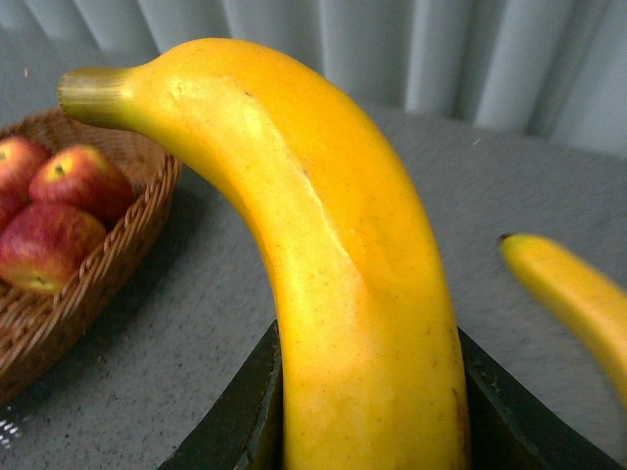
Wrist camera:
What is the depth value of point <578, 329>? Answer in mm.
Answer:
247
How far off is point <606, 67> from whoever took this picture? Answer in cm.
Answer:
35.5
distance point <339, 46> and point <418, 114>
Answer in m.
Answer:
0.123
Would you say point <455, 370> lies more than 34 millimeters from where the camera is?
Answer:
Yes
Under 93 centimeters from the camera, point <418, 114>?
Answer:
Yes
